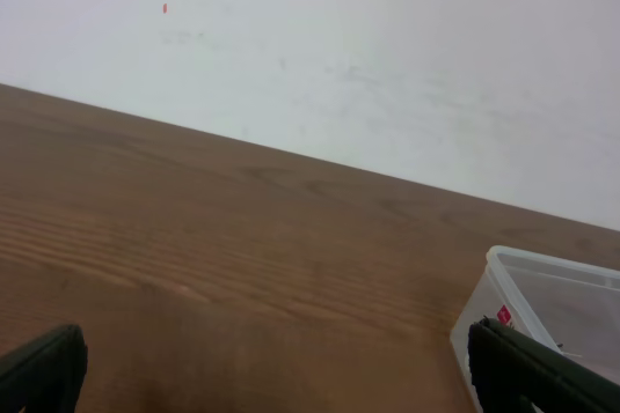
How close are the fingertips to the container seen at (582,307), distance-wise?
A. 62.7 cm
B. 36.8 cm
B
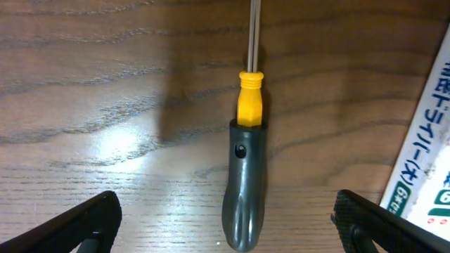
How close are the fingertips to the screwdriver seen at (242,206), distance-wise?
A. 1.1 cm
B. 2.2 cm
B
